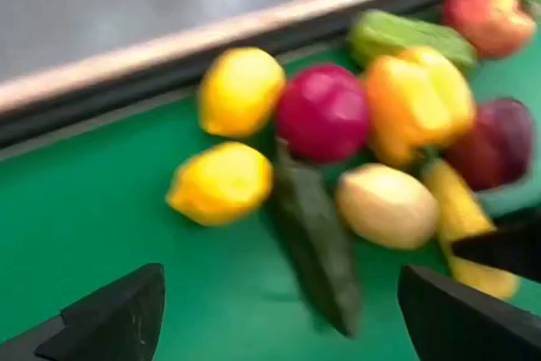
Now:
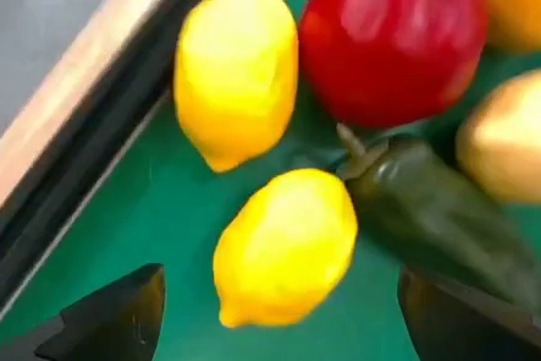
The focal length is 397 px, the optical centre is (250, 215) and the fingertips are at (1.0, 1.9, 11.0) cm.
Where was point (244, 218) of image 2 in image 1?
[211, 152]
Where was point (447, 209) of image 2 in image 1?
[319, 211]
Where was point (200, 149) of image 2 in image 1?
[202, 115]
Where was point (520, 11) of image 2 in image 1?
[385, 132]
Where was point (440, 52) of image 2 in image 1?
[344, 124]
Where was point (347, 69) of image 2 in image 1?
[298, 112]
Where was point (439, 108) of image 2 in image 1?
[332, 157]
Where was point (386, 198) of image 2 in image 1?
[290, 186]
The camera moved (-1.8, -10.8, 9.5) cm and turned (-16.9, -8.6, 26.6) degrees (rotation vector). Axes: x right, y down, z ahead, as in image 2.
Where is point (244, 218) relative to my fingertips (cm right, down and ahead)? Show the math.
Same point in image 1: (211, 152)
Lens distortion: small
Without the rotation = (211, 152) rotated by (16.9, 8.6, -26.6) degrees = (214, 41)
Parallax in y = 41 - 218 = -177 px
Pixels from centre = 41 - 215 = -174 px
Depth = (focal length · move down - pixels from centre · move ahead) / parallax = (397 · (-10.8) - (-174) · 9.5) / (-177) = (-4287.6 - (-1653)) / (-177) = -2634.6 / (-177) = 14.9 cm
Right of the camera = (x - centre x) · depth / focal length = (244 - 250) · 14.9 / 397 = -0.2 cm
Down from the camera = (y - centre y) · depth / focal length = (218 - 215) · 14.9 / 397 = 0.1 cm
From the fingertips = (right, down, depth) - fingertips = (-0.2, 0.1, 14.9) - (1.0, 1.9, 11.0) = (-1.2, -1.8, 3.9) cm
Between the fingers? no
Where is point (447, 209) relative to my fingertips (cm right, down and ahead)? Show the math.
Same point in image 1: (319, 211)
Lens distortion: small
Without the rotation = (319, 211) rotated by (16.9, 8.6, -26.6) degrees = (348, 43)
Parallax in y = 43 - 209 = -166 px
Pixels from centre = 43 - 215 = -172 px
Depth = (focal length · move down - pixels from centre · move ahead) / parallax = (397 · (-10.8) - (-172) · 9.5) / (-166) = (-4287.6 - (-1634)) / (-166) = -2653.6 / (-166) = 16.0 cm
Right of the camera = (x - centre x) · depth / focal length = (447 - 250) · 16.0 / 397 = 7.9 cm
Down from the camera = (y - centre y) · depth / focal length = (209 - 215) · 16.0 / 397 = -0.2 cm
From the fingertips = (right, down, depth) - fingertips = (7.9, -0.2, 16.0) - (1.0, 1.9, 11.0) = (6.9, -2.1, 5.0) cm
Between the fingers? no
